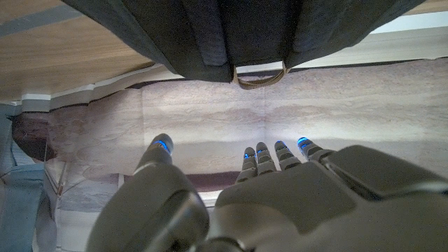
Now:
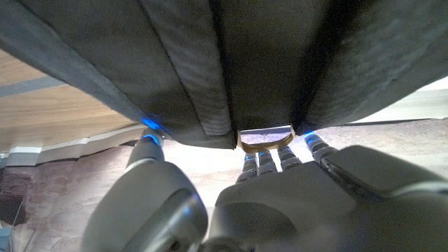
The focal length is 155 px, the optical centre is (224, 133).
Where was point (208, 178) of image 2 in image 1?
[208, 118]
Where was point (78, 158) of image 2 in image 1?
[88, 103]
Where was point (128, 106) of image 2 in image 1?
[137, 27]
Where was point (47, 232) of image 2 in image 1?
[76, 162]
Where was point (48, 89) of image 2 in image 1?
[50, 25]
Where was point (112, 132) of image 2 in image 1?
[116, 77]
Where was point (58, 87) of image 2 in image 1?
[59, 24]
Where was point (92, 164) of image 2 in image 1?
[103, 106]
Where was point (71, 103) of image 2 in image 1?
[74, 43]
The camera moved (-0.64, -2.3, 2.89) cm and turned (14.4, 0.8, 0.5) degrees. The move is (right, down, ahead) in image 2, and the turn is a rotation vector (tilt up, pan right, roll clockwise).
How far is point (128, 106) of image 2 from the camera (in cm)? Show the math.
Match in image 1: (137, 27)
Lens distortion: small, but non-square pixels can throw off triangulation
Depth ≈ 9.0 cm
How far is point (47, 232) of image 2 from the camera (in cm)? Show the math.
Match in image 1: (76, 162)
Lens distortion: small, but non-square pixels can throw off triangulation
Depth ≈ 30.3 cm
